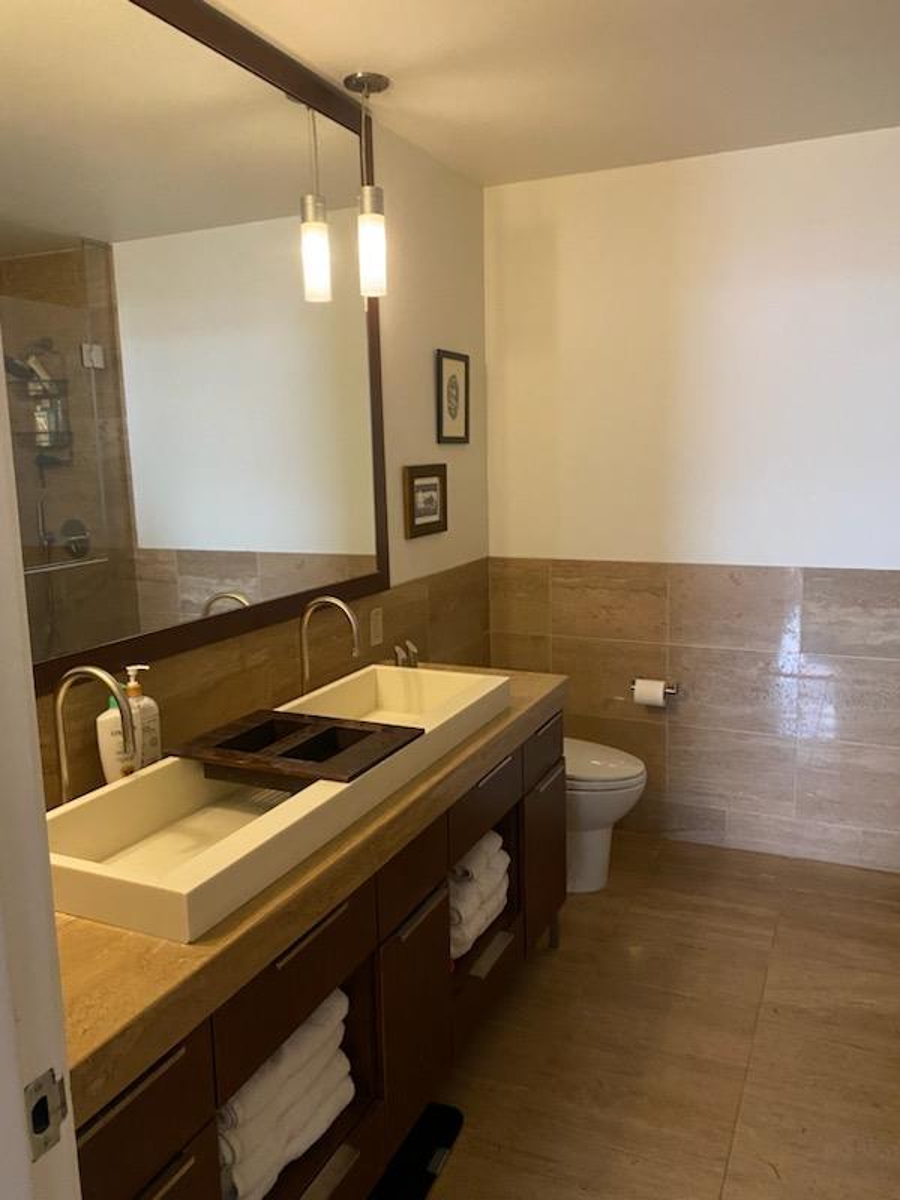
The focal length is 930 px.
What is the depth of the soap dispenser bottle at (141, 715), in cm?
183.3
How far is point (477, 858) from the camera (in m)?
2.252
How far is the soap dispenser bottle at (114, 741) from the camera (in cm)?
176.8
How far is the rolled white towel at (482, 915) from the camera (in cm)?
220.7
